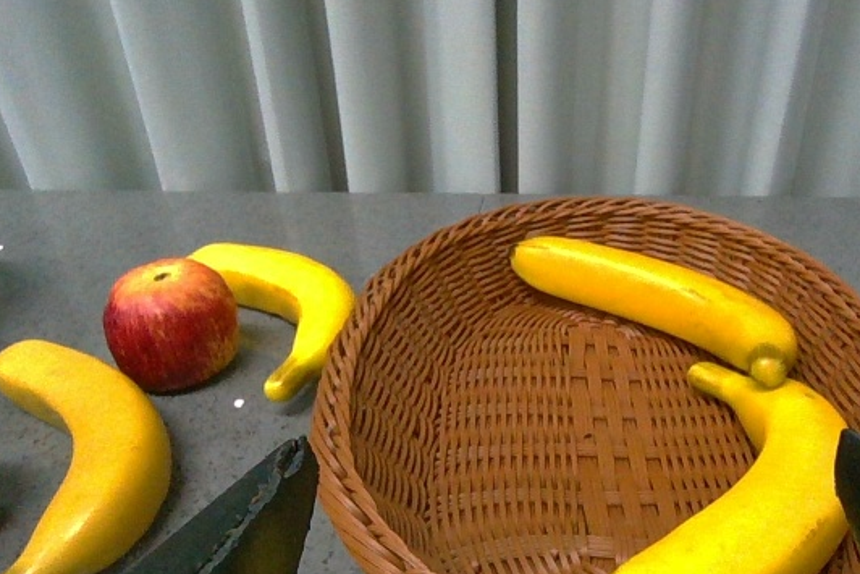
Looking from the camera, where would a wedge on the red apple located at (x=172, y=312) stop it from drifting sideways into the banana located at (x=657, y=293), right or left?
Right.
Making a two-panel strip of the banana and the red apple arranged as they are in the photo, which panel goes on the left, the red apple or the banana?
The red apple.
